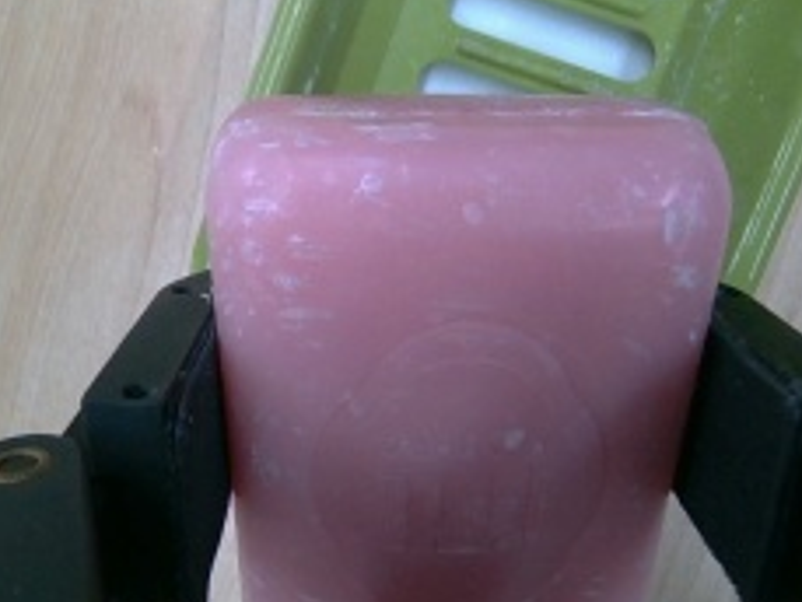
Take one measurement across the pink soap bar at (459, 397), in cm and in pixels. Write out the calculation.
Physical size: about 5.2 cm
Opposite edges: (229, 397), (688, 397)
Apparent size = 688 - 229 = 459 px
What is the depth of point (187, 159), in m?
0.17
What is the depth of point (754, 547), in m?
0.08
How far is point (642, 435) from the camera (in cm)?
8.5
